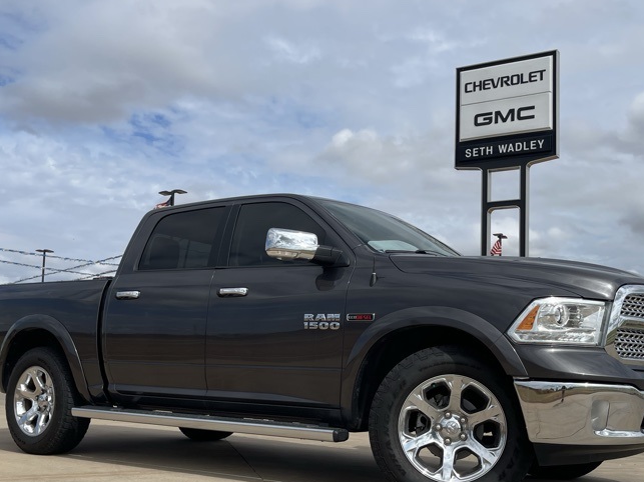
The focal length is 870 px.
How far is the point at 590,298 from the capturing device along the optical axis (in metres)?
4.70

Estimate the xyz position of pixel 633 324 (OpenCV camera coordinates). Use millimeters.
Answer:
(1776, 476, 4861)

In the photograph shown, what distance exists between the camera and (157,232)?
6.94 meters

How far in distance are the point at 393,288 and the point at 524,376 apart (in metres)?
1.01

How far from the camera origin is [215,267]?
20.6ft

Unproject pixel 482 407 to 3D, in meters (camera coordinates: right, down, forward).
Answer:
(0.91, 0.95, 4.86)

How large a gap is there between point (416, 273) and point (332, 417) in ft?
3.49

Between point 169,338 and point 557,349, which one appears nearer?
point 557,349

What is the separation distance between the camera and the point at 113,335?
6.61m

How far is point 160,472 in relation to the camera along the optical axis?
6.14 m

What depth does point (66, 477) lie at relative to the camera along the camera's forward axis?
5.74 m

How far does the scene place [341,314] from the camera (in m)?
5.36

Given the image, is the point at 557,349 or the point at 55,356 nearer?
the point at 557,349

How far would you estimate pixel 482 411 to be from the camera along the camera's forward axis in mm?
4729

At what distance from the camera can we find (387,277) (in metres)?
5.27

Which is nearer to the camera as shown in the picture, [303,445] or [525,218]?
[303,445]

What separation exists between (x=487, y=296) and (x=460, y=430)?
0.77 m

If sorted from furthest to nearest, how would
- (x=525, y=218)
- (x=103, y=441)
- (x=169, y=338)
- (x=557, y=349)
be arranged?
1. (x=525, y=218)
2. (x=103, y=441)
3. (x=169, y=338)
4. (x=557, y=349)

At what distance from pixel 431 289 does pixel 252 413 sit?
161 cm

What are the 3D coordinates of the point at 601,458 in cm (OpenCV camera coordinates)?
(162, 126, 491)

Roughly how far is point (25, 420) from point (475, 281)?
4.23 meters

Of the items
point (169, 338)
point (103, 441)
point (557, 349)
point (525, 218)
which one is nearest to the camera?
point (557, 349)

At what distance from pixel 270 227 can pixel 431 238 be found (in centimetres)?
132
